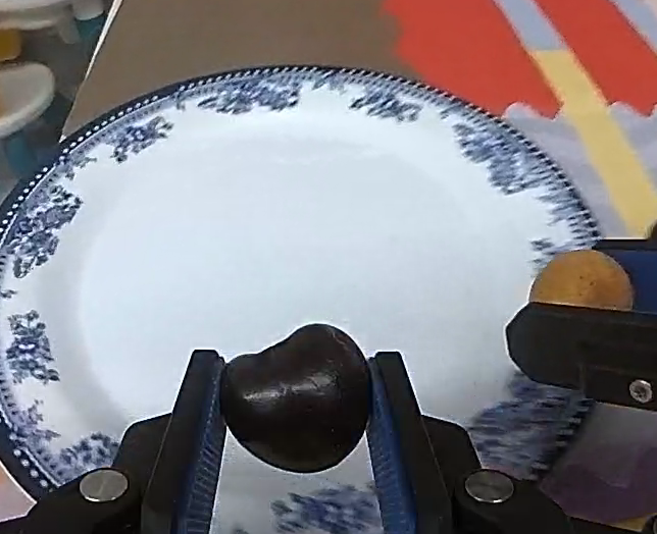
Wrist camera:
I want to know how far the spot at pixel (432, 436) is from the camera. 0.095 m from the camera.
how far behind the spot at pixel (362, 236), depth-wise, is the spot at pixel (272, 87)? Around 0.048 m, I think.
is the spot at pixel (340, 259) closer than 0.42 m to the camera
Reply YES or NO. YES.
